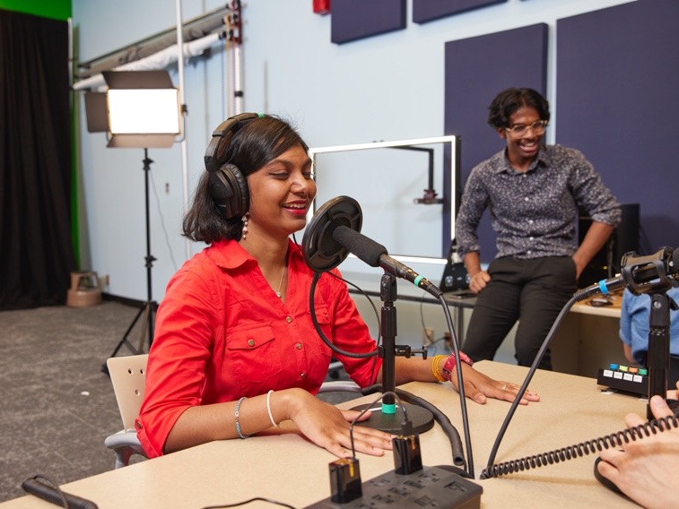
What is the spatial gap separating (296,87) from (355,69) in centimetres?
57

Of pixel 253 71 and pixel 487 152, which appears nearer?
pixel 487 152

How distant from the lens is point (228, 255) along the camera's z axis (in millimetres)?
1397

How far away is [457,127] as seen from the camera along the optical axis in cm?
353

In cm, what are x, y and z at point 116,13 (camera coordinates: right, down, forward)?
(-213, -230, 626)

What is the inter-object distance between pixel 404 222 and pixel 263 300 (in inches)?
97.9

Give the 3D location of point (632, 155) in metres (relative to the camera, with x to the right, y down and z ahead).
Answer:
(1.30, -0.44, 2.89)

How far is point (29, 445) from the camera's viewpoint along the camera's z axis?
2.78 metres

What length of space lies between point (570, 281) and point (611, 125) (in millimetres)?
869

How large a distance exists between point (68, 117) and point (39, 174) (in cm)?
67

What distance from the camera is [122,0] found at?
6158 mm

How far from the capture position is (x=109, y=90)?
3679 millimetres

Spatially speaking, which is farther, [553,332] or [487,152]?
[487,152]

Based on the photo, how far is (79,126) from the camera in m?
7.00

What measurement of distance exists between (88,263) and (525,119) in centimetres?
575

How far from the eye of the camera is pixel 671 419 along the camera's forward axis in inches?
32.9

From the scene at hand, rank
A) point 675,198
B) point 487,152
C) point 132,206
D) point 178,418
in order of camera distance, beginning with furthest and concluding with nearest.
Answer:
point 132,206 → point 487,152 → point 675,198 → point 178,418

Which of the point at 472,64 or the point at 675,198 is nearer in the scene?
the point at 675,198

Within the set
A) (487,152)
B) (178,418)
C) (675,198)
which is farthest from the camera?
(487,152)

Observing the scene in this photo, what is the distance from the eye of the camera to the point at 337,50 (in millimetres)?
4203

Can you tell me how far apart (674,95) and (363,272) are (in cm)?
201

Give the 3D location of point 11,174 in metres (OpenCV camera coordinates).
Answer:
(-3.19, -0.78, 6.39)

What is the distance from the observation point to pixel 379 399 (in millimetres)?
1119
